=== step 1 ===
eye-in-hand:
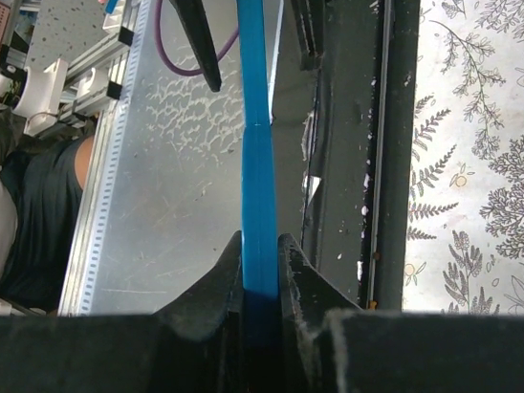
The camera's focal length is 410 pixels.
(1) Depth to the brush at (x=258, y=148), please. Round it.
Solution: 11 cm
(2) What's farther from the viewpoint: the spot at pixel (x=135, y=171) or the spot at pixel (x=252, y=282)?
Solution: The spot at pixel (x=135, y=171)
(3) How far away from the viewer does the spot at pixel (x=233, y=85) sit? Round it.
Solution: 50 cm
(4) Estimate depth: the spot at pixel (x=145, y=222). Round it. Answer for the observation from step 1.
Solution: 58 cm
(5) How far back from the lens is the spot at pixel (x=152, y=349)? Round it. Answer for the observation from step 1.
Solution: 3 cm
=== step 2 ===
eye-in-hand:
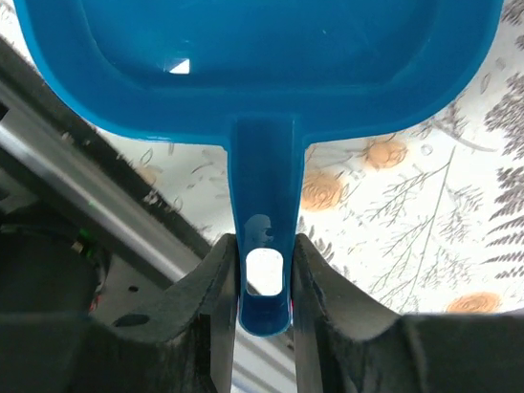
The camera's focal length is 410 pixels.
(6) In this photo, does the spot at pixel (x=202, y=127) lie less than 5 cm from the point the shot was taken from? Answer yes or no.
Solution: No
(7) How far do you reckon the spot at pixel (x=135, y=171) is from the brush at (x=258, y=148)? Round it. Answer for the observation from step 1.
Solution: 56 cm
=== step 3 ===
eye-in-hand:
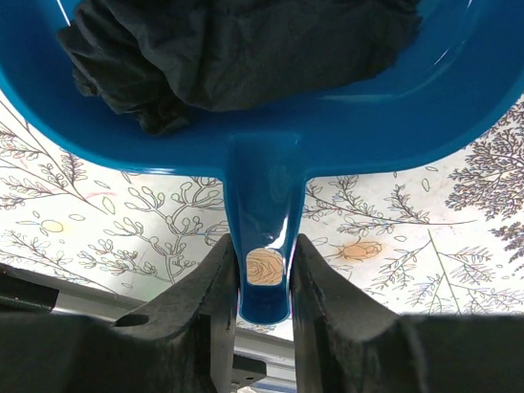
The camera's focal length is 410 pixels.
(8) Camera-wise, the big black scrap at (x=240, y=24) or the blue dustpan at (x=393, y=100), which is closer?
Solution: The big black scrap
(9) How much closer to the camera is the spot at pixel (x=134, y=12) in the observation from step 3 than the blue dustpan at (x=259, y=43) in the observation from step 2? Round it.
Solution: 3 cm
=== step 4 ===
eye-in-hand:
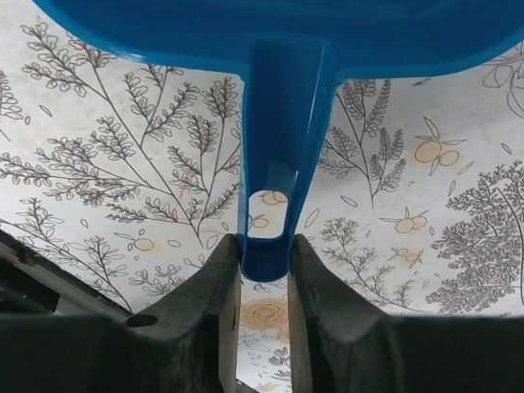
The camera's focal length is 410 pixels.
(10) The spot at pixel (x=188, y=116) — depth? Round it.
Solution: 14 cm
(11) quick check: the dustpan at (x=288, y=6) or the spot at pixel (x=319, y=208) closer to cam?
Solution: The dustpan at (x=288, y=6)
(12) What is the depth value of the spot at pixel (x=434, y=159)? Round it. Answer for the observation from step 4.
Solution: 17 cm
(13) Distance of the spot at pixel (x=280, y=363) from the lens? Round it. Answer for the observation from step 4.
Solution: 31 cm
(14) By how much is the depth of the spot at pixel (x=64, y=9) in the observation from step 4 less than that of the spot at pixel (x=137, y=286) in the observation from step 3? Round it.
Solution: 15 cm
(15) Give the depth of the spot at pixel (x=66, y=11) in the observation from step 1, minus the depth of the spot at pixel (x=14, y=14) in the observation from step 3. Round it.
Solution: 199 cm
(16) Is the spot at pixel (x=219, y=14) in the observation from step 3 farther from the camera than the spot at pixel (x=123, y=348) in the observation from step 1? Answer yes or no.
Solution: Yes
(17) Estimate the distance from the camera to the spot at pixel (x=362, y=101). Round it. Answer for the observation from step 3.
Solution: 11 cm
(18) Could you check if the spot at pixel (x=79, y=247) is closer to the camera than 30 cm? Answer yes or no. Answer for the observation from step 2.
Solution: Yes
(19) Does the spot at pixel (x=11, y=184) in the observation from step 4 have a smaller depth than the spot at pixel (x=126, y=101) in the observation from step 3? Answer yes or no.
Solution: No
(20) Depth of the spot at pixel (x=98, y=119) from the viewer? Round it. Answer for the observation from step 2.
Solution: 11 cm
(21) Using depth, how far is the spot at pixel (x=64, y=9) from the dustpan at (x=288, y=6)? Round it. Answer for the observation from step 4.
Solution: 5 cm
